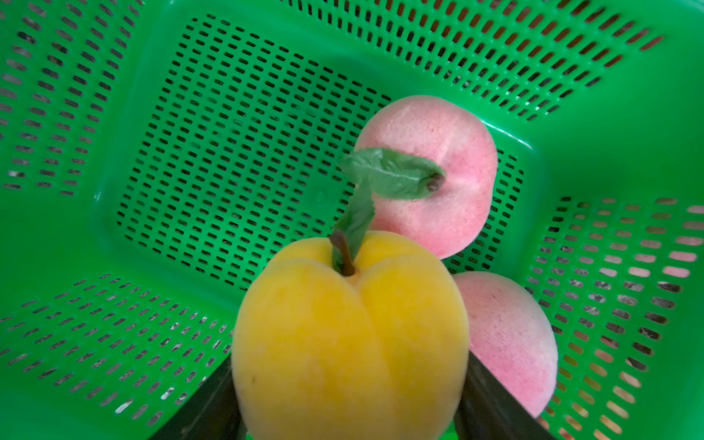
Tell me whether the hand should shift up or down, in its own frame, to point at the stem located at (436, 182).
up

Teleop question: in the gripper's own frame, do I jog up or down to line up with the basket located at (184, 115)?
up

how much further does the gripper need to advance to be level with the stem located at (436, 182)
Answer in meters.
0.039 meters

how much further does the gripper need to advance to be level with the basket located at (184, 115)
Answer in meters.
0.131 meters

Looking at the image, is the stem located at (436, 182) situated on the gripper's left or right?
right

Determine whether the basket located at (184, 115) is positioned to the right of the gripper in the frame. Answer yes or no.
no

